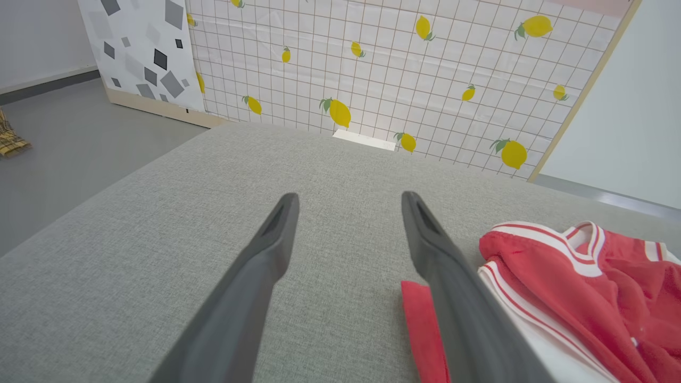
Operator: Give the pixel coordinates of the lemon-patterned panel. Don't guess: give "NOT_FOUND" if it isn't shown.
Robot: column 373, row 64
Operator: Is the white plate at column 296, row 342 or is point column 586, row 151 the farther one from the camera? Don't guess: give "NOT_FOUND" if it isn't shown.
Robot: NOT_FOUND
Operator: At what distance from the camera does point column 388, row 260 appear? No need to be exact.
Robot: 22 centimeters
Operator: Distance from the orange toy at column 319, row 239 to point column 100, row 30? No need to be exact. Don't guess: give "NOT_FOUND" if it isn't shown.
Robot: NOT_FOUND
